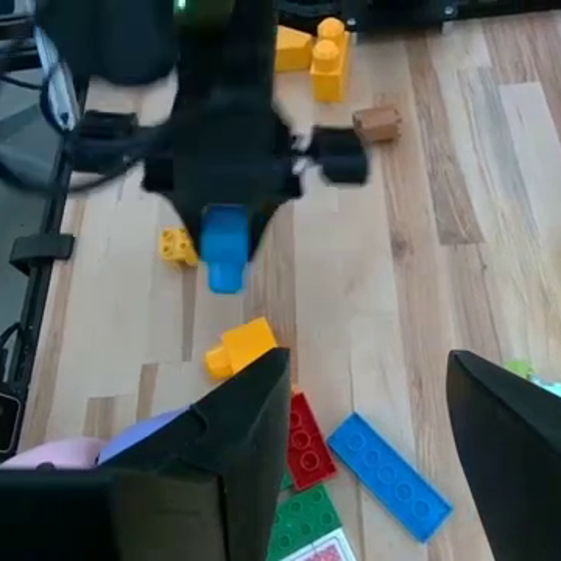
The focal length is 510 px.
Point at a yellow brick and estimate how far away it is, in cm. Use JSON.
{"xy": [293, 45], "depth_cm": 54.5}
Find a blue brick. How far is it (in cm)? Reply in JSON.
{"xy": [401, 488], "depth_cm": 36.1}
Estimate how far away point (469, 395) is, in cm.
9.1
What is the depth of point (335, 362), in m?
0.416
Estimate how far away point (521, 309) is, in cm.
42.2
